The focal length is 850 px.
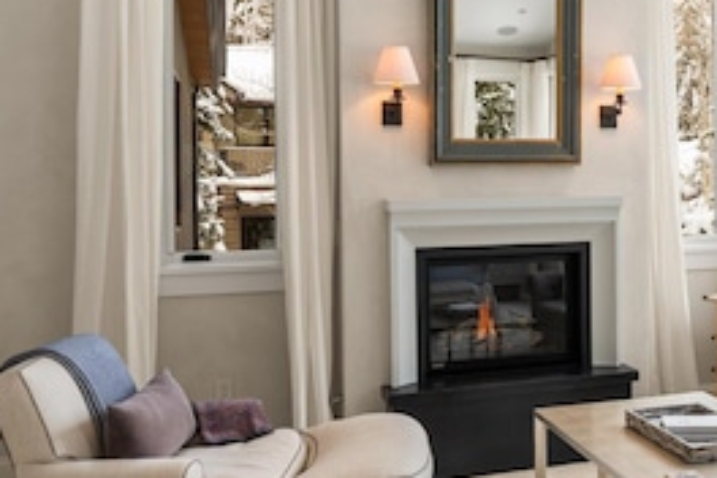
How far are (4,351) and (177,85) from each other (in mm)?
1466

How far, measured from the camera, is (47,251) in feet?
14.1

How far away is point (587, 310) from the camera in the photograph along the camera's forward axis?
4216 millimetres

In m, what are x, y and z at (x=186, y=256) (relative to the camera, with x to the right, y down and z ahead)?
(-0.81, 0.08, 4.50)

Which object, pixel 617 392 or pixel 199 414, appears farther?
pixel 617 392

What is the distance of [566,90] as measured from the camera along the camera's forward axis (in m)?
4.14

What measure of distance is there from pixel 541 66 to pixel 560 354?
148 cm

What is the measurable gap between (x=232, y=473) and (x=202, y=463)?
185 mm

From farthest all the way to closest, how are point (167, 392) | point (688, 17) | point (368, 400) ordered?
point (688, 17), point (368, 400), point (167, 392)

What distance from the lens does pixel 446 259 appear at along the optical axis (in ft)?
13.5

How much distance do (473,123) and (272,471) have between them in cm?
195

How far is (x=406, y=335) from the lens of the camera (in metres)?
4.05

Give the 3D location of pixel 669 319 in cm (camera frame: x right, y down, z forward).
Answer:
(179, 46, 467)

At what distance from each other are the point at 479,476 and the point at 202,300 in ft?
5.24

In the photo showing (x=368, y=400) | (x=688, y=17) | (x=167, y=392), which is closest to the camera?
(x=167, y=392)

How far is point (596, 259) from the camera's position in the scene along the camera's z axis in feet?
13.8

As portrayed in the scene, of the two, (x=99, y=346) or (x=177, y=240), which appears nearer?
(x=99, y=346)

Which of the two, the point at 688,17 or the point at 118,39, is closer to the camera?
the point at 118,39

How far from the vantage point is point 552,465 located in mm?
4069

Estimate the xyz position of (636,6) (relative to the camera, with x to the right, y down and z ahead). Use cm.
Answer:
(145, -122, 420)

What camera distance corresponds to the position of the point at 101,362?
10.7 ft

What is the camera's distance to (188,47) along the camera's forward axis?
4530 millimetres

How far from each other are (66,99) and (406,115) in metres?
1.57
